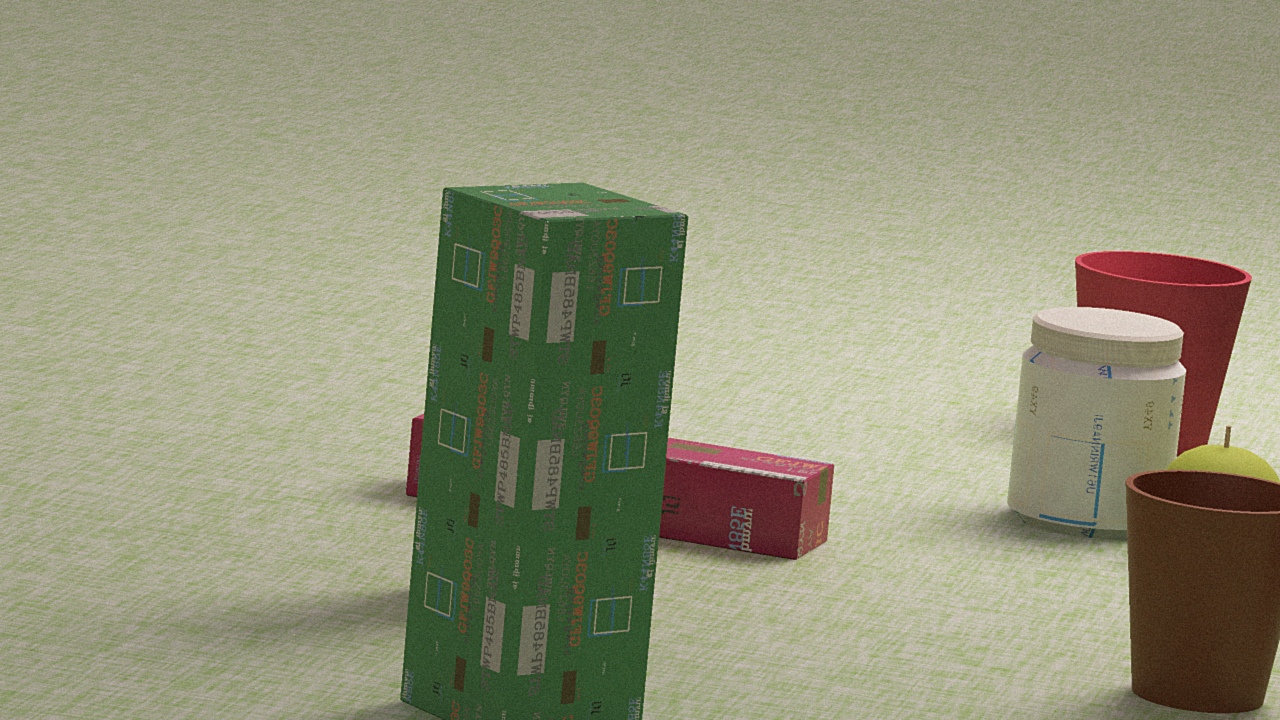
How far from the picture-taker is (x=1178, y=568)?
2432mm

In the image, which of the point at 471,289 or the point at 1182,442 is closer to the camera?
the point at 471,289

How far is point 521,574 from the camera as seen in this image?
7.485ft

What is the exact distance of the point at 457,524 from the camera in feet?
7.58

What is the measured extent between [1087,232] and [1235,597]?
121.1 centimetres

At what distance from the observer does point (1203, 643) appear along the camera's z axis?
95.99 inches

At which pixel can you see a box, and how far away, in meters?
[543,453], 2.275 meters

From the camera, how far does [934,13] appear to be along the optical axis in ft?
15.09

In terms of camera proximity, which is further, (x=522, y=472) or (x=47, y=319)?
(x=47, y=319)

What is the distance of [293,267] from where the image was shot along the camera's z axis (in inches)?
128.70

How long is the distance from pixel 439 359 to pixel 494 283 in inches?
1.95

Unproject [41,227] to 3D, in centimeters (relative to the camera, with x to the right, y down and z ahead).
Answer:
(-34.2, -7.6, 332.1)

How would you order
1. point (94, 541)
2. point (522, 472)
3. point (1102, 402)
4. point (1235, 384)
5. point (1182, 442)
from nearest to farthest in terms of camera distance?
point (522, 472) → point (94, 541) → point (1102, 402) → point (1182, 442) → point (1235, 384)

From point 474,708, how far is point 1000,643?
321 mm

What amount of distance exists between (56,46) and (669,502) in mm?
1425

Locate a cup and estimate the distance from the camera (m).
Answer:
(1203, 588), 2.431 m

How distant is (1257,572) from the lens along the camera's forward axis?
2431 mm

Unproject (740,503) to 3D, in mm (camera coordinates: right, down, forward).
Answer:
(46, 66, 2664)

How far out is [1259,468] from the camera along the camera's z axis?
270.7 centimetres
